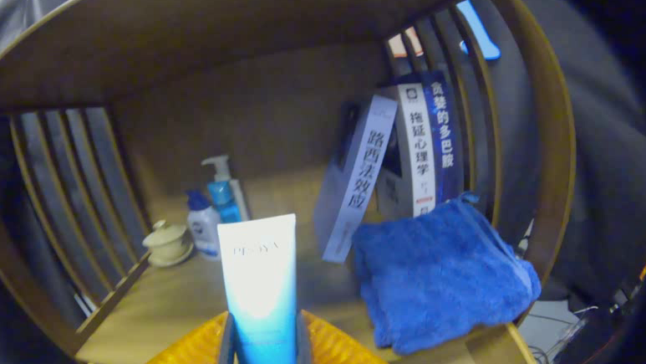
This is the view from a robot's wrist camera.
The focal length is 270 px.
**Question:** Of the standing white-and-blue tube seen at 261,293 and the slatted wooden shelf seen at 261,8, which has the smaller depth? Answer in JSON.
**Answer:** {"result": "standing white-and-blue tube"}

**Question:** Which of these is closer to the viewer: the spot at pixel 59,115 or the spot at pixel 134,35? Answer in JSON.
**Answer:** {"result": "spot at pixel 134,35"}

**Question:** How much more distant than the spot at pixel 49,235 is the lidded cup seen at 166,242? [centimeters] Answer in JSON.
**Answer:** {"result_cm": 17.7}

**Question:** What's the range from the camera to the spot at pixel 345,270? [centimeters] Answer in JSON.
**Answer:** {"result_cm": 34.4}

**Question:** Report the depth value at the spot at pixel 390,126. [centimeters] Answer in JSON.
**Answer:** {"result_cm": 32.1}

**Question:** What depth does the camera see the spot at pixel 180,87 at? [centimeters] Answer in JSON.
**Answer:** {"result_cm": 41.5}

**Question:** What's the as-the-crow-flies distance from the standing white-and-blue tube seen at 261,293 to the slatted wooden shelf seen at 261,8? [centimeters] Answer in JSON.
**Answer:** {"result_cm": 30.2}

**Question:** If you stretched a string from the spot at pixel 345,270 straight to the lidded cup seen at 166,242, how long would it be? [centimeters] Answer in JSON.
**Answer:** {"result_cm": 28.5}

